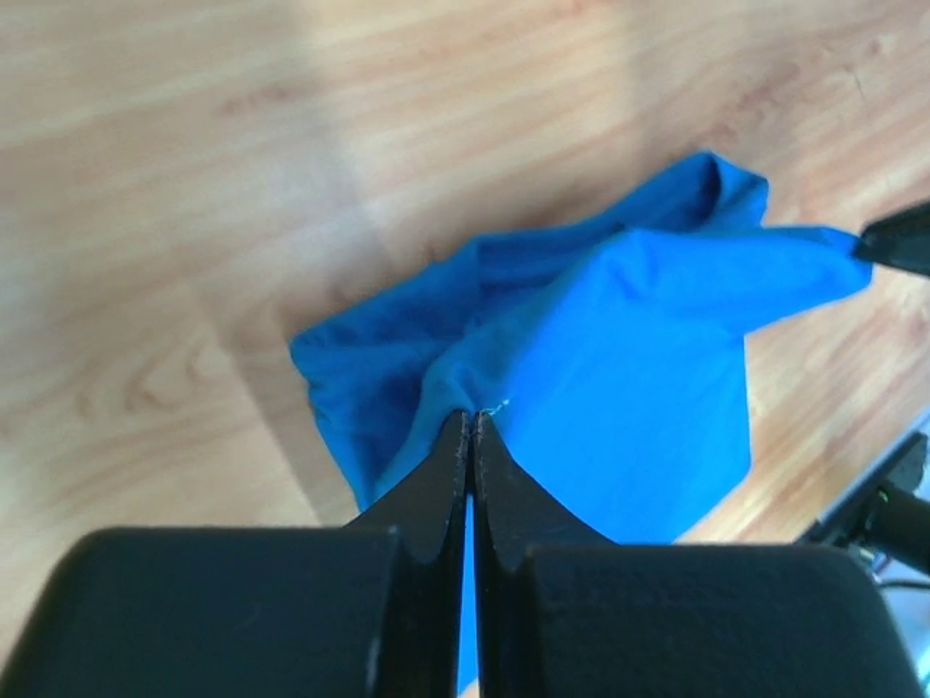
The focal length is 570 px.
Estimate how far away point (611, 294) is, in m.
0.209
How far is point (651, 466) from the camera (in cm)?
33.1
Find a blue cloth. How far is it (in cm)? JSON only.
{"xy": [576, 335], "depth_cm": 19.0}
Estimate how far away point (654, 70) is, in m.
0.257
